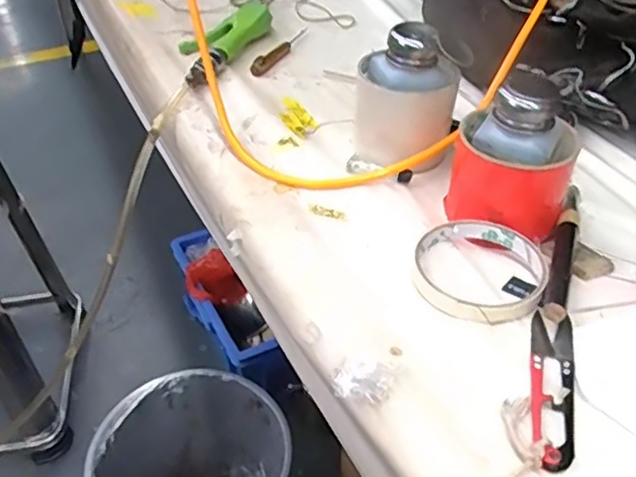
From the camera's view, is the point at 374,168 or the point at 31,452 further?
the point at 31,452

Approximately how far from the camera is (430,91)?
48.1 cm

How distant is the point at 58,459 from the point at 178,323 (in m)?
0.353

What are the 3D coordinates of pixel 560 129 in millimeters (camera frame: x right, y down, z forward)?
(164, -73, 427)

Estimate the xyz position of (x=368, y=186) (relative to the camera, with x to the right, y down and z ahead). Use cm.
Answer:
(3.9, -4.1, 49.3)

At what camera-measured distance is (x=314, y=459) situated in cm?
109.4

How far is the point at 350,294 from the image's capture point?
398 mm

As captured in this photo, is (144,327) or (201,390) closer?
(201,390)

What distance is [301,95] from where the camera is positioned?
614mm

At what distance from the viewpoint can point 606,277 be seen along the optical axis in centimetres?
40.6

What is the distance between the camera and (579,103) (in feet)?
1.774

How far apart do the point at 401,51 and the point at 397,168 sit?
89 millimetres

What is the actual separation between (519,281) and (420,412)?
12.8 cm

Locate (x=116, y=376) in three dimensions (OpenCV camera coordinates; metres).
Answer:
(-0.419, 0.287, 1.315)

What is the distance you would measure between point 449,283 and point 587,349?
9.0cm

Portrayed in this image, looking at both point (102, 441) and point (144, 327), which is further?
point (144, 327)

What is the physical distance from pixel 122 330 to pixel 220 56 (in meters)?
0.901

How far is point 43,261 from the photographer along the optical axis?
1276 millimetres

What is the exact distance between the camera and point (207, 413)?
98.8 centimetres

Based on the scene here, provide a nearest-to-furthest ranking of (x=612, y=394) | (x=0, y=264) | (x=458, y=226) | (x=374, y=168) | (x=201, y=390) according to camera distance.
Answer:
(x=612, y=394)
(x=458, y=226)
(x=374, y=168)
(x=201, y=390)
(x=0, y=264)

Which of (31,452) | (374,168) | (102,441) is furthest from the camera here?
(31,452)

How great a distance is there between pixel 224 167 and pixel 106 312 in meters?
1.118

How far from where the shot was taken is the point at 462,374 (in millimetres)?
349
